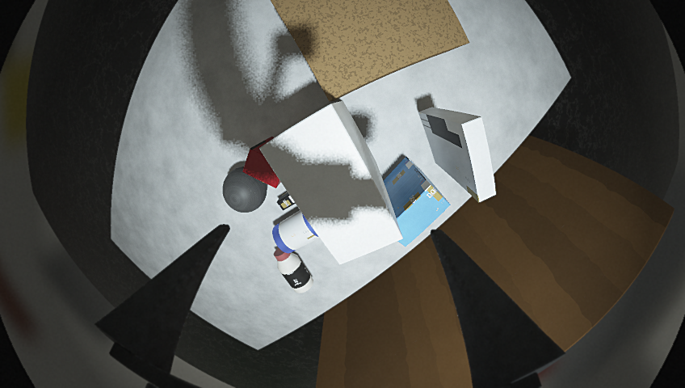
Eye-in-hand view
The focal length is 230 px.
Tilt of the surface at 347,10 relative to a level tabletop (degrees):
0 deg
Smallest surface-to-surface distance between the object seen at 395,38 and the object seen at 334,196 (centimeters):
0.6 cm
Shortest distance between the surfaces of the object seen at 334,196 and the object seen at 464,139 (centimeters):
9.0 cm
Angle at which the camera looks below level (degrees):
66 deg
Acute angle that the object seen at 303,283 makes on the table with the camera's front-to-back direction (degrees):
26 deg
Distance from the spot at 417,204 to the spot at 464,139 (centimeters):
8.9 cm
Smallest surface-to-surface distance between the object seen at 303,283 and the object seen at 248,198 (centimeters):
9.8 cm
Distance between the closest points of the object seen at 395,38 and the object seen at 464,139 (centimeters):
6.9 cm
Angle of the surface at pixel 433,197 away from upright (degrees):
90 deg
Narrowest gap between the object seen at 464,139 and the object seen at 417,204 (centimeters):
2.6 cm
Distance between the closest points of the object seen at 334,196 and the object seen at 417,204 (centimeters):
3.0 cm
